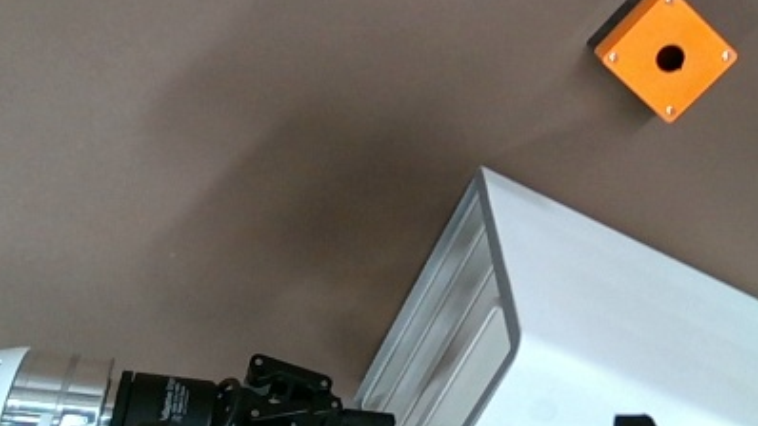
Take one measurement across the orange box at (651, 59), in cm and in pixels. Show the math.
Physical span: about 7.3 cm
Endpoints: (626, 85), (698, 13)
Span in the image = sqrt((698 - 626)^2 + (85 - 13)^2) = 102 px
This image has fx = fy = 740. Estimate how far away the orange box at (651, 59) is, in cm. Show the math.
Depth = focal length * physical span / span in the image = 740 * 7.3 / 102 = 53.0 cm
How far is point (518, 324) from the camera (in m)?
0.402
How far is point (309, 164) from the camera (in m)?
0.651
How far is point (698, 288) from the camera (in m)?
0.634
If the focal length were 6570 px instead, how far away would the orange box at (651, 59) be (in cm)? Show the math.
Depth = focal length * physical span / span in the image = 6570 * 7.3 / 102 = 470.2 cm
